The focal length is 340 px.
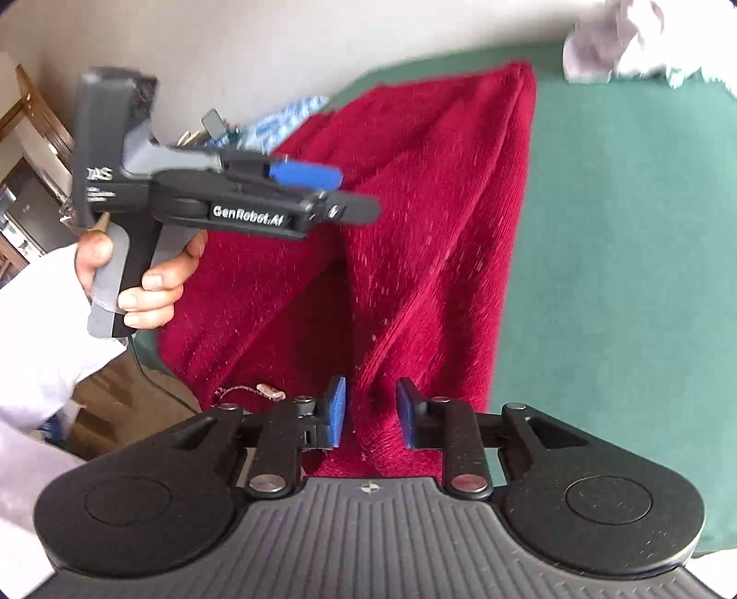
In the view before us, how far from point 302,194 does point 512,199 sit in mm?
152

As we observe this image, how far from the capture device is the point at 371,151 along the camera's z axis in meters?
0.371

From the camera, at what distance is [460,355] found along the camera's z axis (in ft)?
0.580

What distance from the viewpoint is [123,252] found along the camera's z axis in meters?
0.167

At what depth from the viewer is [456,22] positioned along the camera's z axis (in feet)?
1.747

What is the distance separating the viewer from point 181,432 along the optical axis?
0.069m

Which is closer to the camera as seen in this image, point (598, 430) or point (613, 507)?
point (613, 507)

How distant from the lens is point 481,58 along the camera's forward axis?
499 millimetres

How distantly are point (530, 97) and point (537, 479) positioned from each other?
16.63 inches

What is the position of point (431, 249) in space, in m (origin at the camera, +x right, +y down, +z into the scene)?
(0.039, -0.034, 0.209)

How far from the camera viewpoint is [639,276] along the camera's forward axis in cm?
16.5

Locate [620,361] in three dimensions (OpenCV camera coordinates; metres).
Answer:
(0.134, 0.030, 0.146)

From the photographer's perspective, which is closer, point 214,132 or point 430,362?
point 430,362

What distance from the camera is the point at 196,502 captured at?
4.9 centimetres

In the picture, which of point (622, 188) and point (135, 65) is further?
point (135, 65)

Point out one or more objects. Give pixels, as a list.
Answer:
- string [270,392]
- white sleeve [37,332]

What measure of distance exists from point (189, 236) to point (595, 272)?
0.249m

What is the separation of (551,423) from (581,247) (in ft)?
0.558
